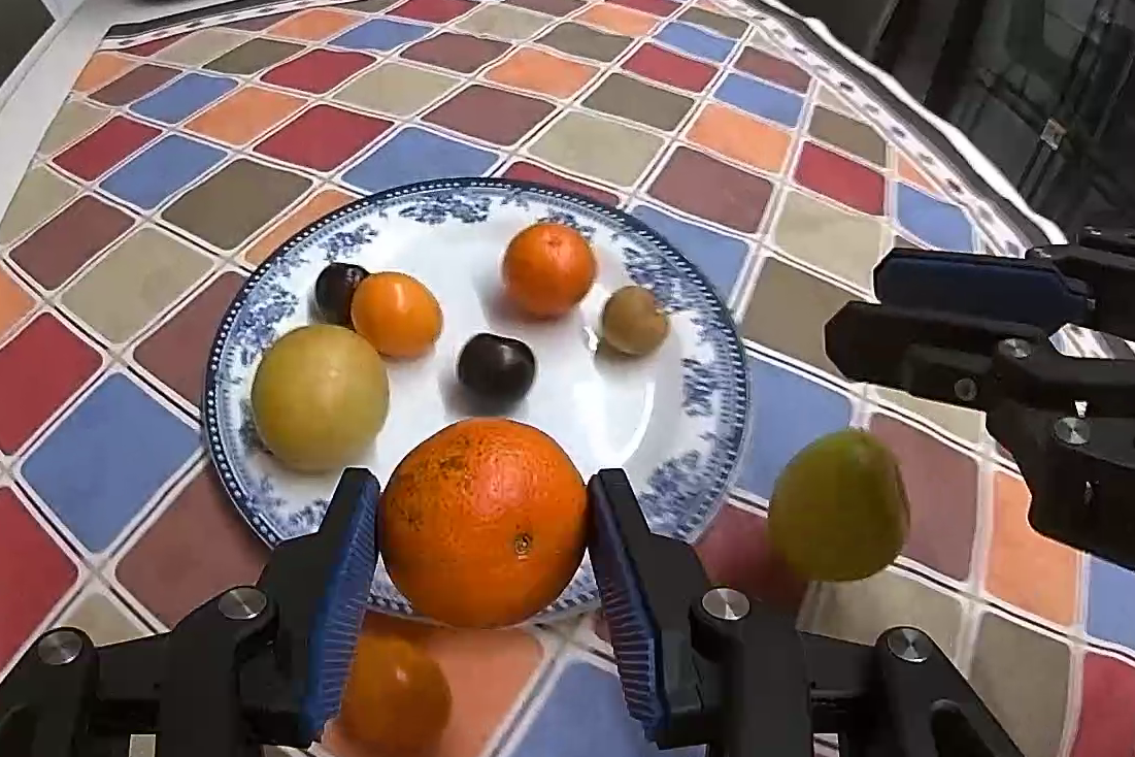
**If you traced a finger across the picture starting from its left side, would it hit the yellow-green pear-like fruit at column 321, row 396 after the dark plum? Format: JSON**
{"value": "no"}

**In the OpenGL convention, where the camera looks down the negative z axis, which object has a z value nearer to zero, the brownish kiwi-like fruit at column 635, row 321 or the large orange at column 482, row 522? Format: JSON**
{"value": "the large orange"}

**Suppose the brownish kiwi-like fruit at column 635, row 321 slid a tiny bit right within the picture. Would its on-screen distance from the yellow-green pear-like fruit at column 321, row 396 grow? Format: JSON**
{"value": "yes"}

**If the two objects were slid sideways until they lined up along the camera's line of sight, which would be blocked from view, the large orange at column 482, row 522 or the yellow-green pear-like fruit at column 321, row 396? Format: JSON**
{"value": "the yellow-green pear-like fruit"}

**Using screen coordinates where y increases downward, is the dy needed to move a cursor from the brownish kiwi-like fruit at column 635, row 321 to the large orange at column 482, row 522 positive or negative? Format: JSON**
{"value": "positive"}

